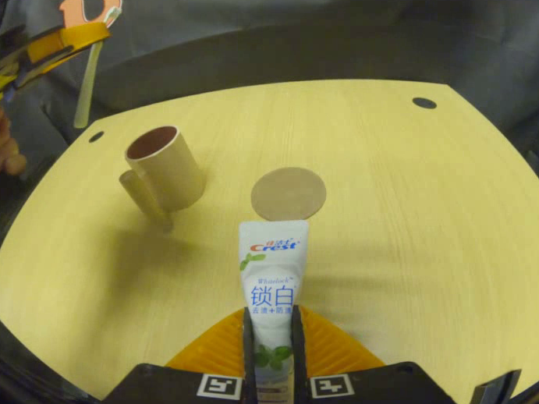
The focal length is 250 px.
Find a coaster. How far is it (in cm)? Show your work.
Position in the image: (289, 193)
Endpoints: (250, 194), (326, 194)
Span in the image = 326 - 250 = 76 px
True span ≈ 9.8 cm
Depth = focal length * true span / span in the image = 250 * 9.8 / 76 = 32.2 cm
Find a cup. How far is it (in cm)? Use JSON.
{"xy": [164, 168], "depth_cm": 27.9}
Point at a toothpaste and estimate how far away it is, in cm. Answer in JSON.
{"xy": [273, 265], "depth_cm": 15.1}
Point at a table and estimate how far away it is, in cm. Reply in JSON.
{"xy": [438, 226], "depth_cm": 25.1}
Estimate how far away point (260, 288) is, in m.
0.14
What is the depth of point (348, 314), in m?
0.21
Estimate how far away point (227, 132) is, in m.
0.44
